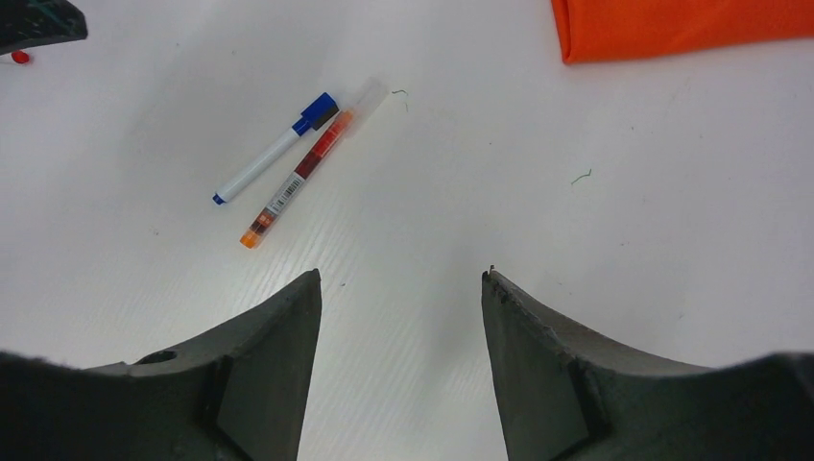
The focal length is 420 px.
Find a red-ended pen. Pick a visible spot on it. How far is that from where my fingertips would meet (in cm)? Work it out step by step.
Where the fingertips would meet: pixel (400, 278), depth: about 15.0 cm
Red-ended pen: pixel (351, 117), depth: about 28.2 cm
Forward = object depth - fingertip depth = 28.2 - 15.0 = 13.2 cm
Right of the fingertips: about -3.5 cm
Down from the fingertips: about -9.5 cm
Total distance = sqrt(forward^2 + right^2 + down^2) = sqrt(13.2^2 + (-3.5)^2 + (-9.5)^2) = 16.6 cm
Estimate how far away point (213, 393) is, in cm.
6.5
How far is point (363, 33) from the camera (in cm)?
29.3
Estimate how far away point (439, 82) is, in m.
0.286
